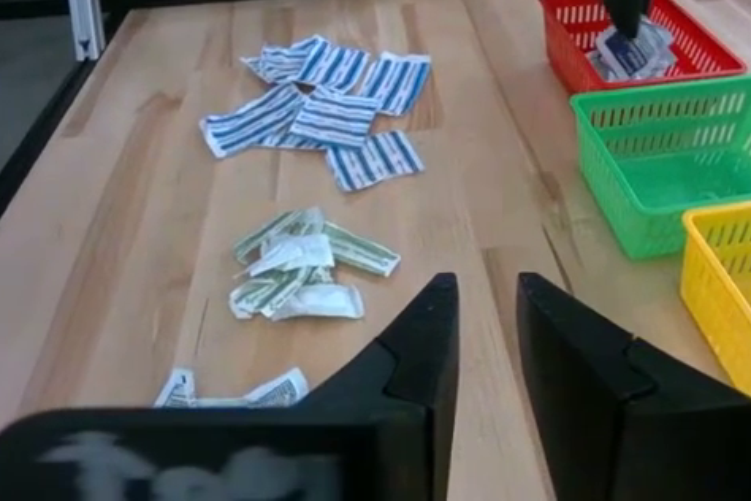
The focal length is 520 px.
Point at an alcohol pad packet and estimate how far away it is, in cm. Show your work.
Position in the image: (385, 159)
Edges: (333, 172), (412, 148)
Size in the image = √((412 − 333)² + (172 − 148)²) = 83 px
True size ≈ 6.1 cm
Distance from the camera = focal length × true size ÷ size in the image = 520 × 6.1 ÷ 83 = 38.2 cm
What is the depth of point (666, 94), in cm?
35.1
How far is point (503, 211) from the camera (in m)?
0.348
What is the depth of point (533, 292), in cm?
9.4
